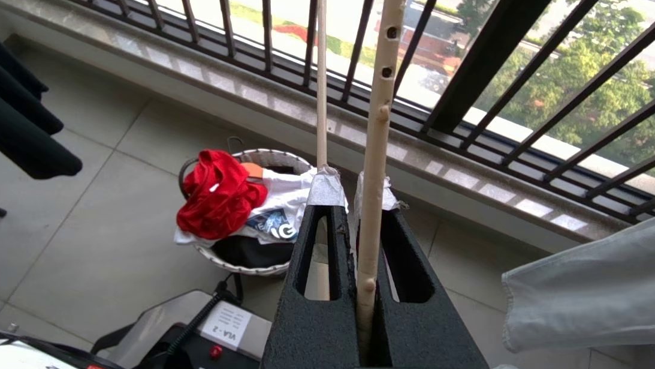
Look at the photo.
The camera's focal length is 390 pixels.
- Report the point-to-point distance between the laundry basket at 275,158 and the spot at pixel 634,9.
- From the laundry basket at 275,158 to the spot at pixel 634,9 it is 83.0 centimeters.
- is the camera less than 48 centimeters away from the laundry basket at 275,158
- no
- What distance is the garment at 219,195 from the camera at?
- The distance between the lens and the garment at 219,195 is 92.6 centimeters.
- Guess how far the spot at pixel 634,9 is from the lens.
- The spot at pixel 634,9 lies at roughly 70.0 centimeters from the camera.
- Which has more distance from the camera: the spot at pixel 336,7 or the spot at pixel 69,22?
- Of the pair the spot at pixel 69,22 and the spot at pixel 336,7, the one farther out is the spot at pixel 69,22.
